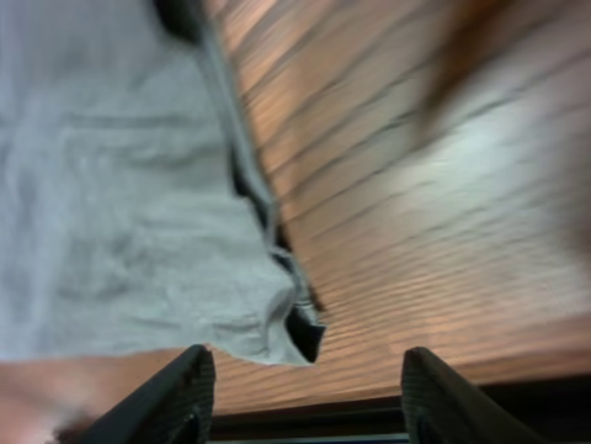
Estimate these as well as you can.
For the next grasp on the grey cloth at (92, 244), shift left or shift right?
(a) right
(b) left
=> b
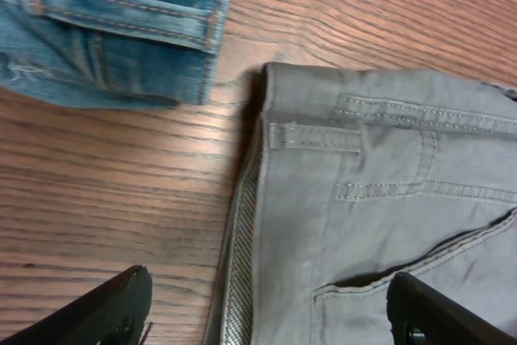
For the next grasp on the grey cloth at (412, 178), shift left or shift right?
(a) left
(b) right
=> b
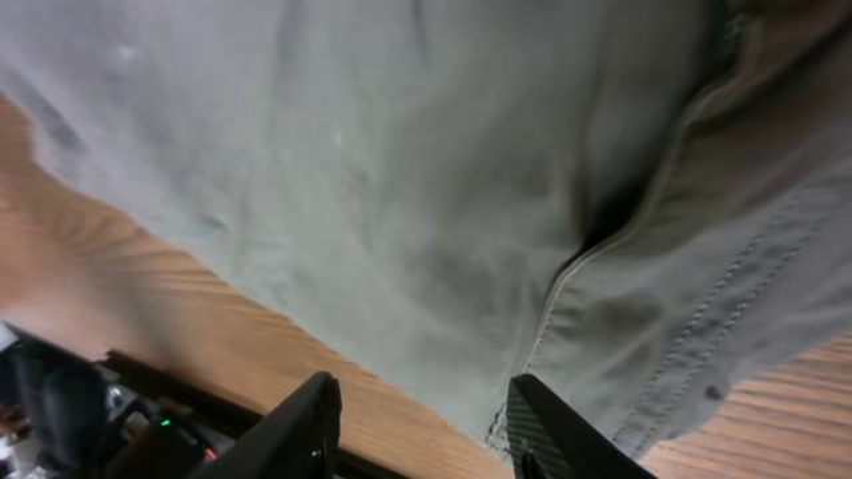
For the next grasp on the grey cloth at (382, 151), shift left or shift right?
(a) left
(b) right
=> a
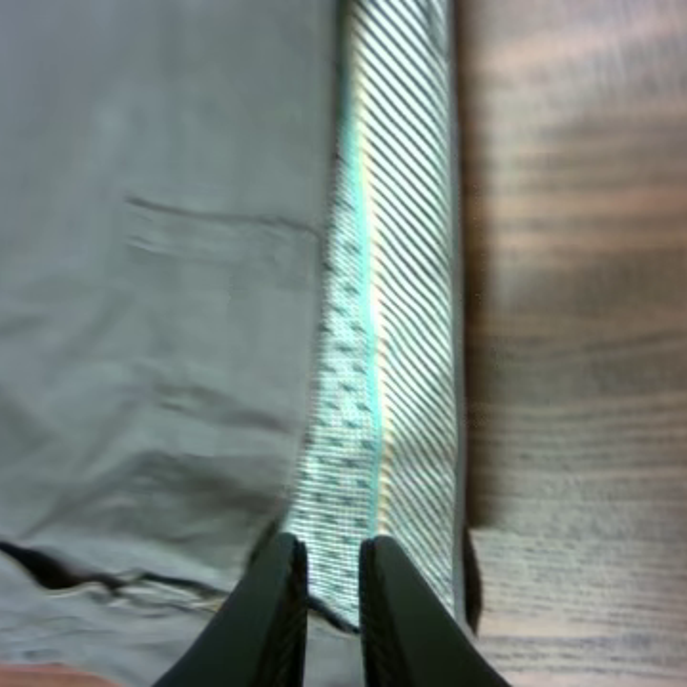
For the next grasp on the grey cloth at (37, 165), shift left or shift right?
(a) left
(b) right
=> a
